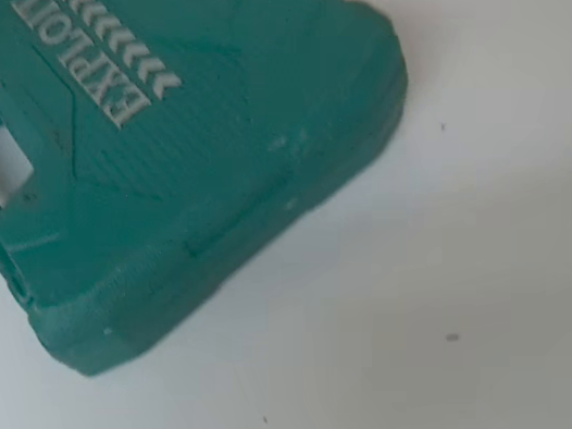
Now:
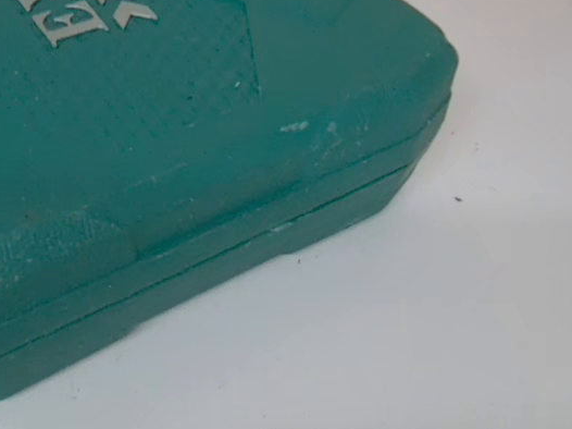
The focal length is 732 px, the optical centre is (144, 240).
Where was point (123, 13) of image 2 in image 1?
[159, 86]
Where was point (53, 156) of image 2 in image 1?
[131, 211]
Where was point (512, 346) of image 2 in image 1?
[484, 236]
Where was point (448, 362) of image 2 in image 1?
[434, 259]
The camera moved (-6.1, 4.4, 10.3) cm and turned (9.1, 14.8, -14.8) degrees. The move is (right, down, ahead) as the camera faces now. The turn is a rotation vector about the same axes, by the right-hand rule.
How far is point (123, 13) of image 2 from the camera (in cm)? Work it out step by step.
In image 1: (159, 86)
Lens distortion: small, but non-square pixels can throw off triangulation
Depth by eye ≈ 22.0 cm
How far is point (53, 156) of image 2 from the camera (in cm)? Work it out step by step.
In image 1: (131, 211)
Lens distortion: small
With the camera's turn undone = (131, 211) rotated by (-9.1, -14.8, 14.8) degrees = (-69, 300)
Shift in y = 300 - 156 = 144 px
Pixels from centre = 300 - 240 = 60 px
Depth = (focal length · move down - pixels from centre · move ahead) / shift = (732 · 4.4 - 60 · 10.3) / 144 = (3220.8 - 618) / 144 = 2602.8 / 144 = 18.1 cm
